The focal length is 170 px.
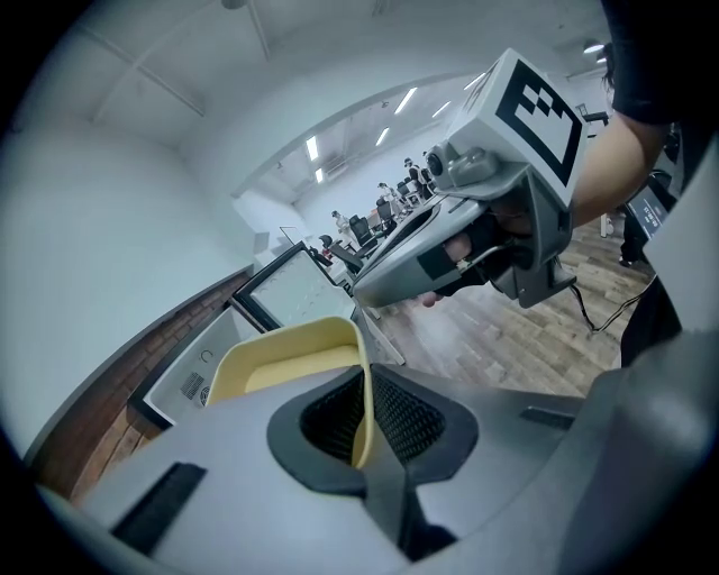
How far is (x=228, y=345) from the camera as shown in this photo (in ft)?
1.679

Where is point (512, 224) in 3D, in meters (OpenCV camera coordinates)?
(0.097, -0.039, 0.084)

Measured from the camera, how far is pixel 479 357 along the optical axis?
100.4cm

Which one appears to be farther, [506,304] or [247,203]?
[247,203]

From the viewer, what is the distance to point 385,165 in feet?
14.600

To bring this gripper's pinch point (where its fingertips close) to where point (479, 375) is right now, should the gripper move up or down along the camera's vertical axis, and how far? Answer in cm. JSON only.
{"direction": "down", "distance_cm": 54.3}

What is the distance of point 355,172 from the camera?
445.7 centimetres

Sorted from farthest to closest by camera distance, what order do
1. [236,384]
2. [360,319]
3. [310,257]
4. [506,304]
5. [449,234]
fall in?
[506,304] → [360,319] → [310,257] → [236,384] → [449,234]

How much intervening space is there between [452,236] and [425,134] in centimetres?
670.6

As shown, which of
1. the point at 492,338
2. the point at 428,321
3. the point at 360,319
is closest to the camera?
the point at 360,319

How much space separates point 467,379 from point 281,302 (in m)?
1.207

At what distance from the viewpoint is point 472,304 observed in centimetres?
139.7

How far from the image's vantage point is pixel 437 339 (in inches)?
53.68

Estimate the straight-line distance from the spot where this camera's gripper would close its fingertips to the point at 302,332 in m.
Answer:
0.074

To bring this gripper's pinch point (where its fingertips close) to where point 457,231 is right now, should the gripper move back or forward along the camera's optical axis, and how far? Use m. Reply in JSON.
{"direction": "back", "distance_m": 0.023}

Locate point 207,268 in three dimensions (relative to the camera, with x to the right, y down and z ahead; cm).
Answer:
(-106.2, -11.3, 92.7)

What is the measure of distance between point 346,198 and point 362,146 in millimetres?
1683

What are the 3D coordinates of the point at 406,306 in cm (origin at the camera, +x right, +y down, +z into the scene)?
(54.6, 25.5, 203.9)

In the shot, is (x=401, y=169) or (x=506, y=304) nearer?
(x=506, y=304)

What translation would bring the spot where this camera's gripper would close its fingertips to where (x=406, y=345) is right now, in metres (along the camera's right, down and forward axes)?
(0.413, 0.518, 1.423)

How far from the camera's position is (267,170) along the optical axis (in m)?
1.524

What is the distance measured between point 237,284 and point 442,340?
6.105ft

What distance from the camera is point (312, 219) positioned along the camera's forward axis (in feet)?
15.497

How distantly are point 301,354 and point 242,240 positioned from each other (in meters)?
1.763

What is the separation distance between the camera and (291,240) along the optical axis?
8.554 ft

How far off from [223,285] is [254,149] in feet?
4.506

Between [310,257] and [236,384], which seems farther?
[310,257]
